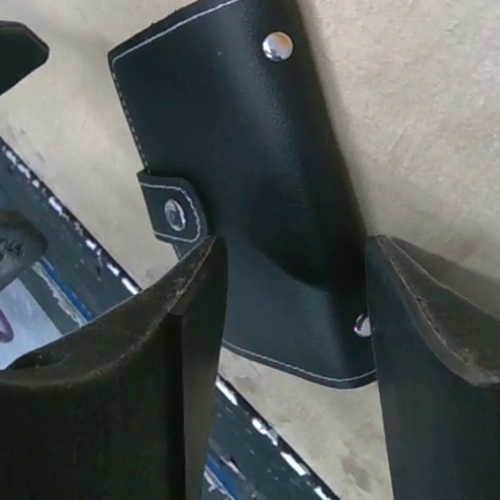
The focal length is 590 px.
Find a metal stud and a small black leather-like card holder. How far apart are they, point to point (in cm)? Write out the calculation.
Metal stud: pixel (277, 41), depth ≈ 13.4 cm
Small black leather-like card holder: pixel (242, 179), depth ≈ 15.2 cm
Gap in the image plane ≈ 3.3 cm
Depth gap = 15.2 − 13.4 = 1.8 cm
Distance = √(gap in the image plane² + depth gap²) = √(3.3² + 1.8²) = 3.8 cm
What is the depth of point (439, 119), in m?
0.125
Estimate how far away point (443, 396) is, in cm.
6.9
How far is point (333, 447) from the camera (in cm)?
20.4
